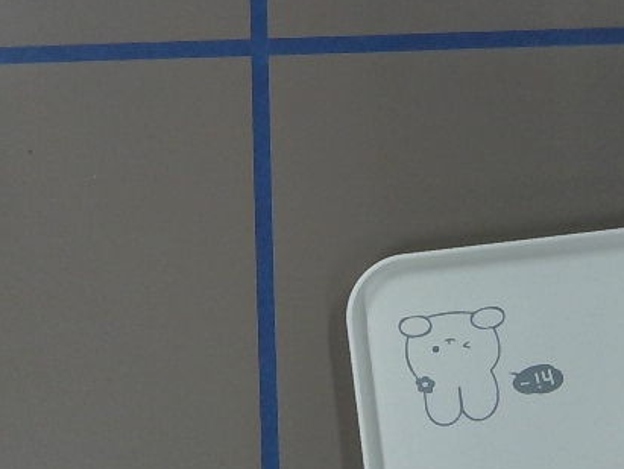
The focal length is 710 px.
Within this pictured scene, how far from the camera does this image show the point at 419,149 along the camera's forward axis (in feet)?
1.325

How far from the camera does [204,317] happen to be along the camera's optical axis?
40.1 centimetres

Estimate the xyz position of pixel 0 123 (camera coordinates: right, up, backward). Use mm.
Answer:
(-179, 64, -407)

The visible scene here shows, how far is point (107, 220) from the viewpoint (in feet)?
1.326

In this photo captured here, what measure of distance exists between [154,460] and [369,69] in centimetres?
25.4

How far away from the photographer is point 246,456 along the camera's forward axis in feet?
1.305

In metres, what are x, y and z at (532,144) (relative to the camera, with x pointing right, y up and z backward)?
(0.126, 0.051, -0.403)

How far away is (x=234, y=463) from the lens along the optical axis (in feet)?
1.305

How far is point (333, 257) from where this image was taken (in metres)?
0.402

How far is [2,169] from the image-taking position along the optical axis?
1.332ft

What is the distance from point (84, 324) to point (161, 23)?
17.8 centimetres

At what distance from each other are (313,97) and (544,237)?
0.154 metres

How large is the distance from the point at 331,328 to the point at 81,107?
19.2cm

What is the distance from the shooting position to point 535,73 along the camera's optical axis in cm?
40.5

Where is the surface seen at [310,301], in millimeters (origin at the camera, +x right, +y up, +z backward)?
(-1, -38, -401)

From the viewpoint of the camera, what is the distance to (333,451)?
0.397 meters

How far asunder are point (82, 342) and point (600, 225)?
30.2cm

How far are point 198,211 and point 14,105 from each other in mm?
122
